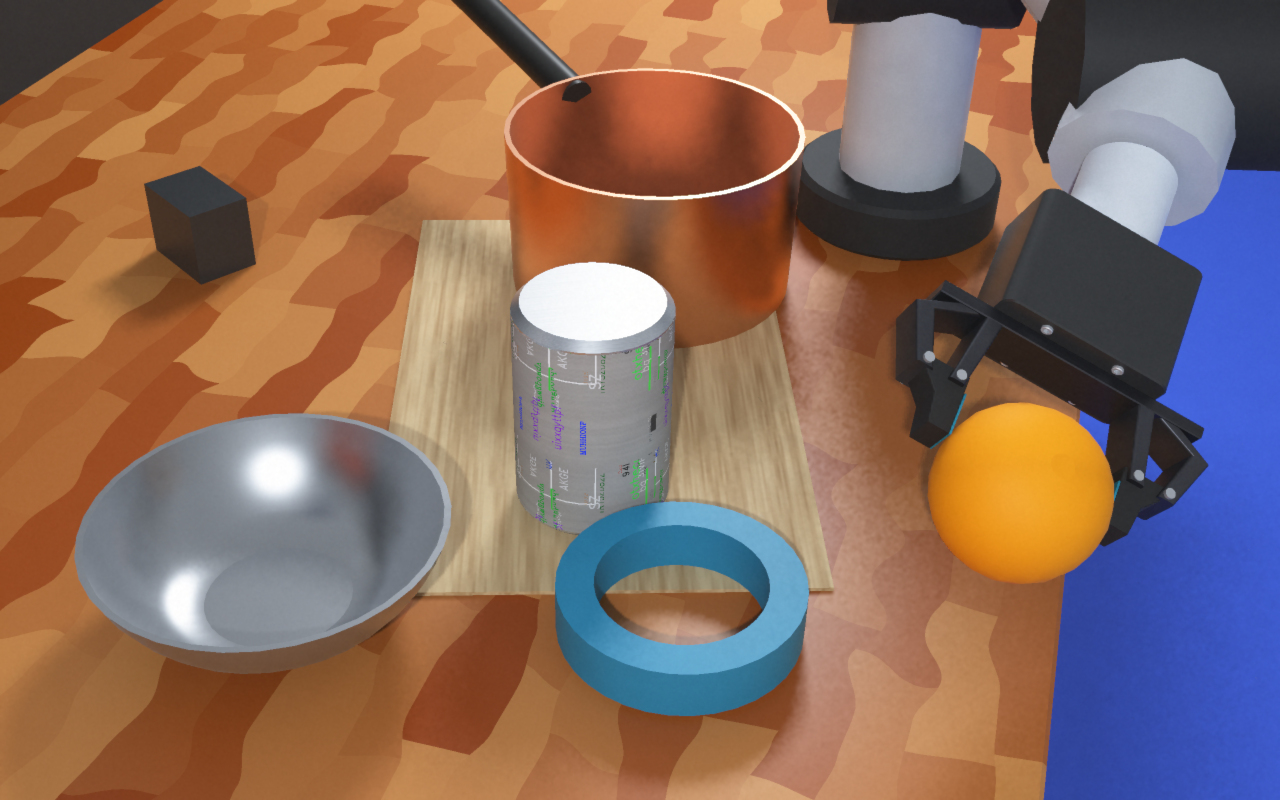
Distance of the block at <200, 224> from camera < 170 centimeters? yes
Is the point at <1116, 706> nearer the camera than the bowl at <264, 541> is? no
closer to camera: the point at <928, 31> or the can at <591, 392>? Use a full sentence. Of the point at <928, 31> and the can at <591, 392>, the lower depth value goes to the can at <591, 392>.
What's the depth of the point at <1235, 496> in this frame (centimetres)? Use a full sentence. From the viewpoint of this photo, the point at <1235, 496> is 206.1 centimeters away.
I want to know how far the can at <591, 392> is from the bowl at <264, 541>. [centimetres] Use a full sentence. The distance of the can at <591, 392> from the bowl at <264, 541> is about 17.1 centimeters.
The point at <1161, 505> nearer to the lens than the point at <1223, 562>? yes
Does the gap between the lens and the point at <769, 181> exceed 40 centimeters? yes
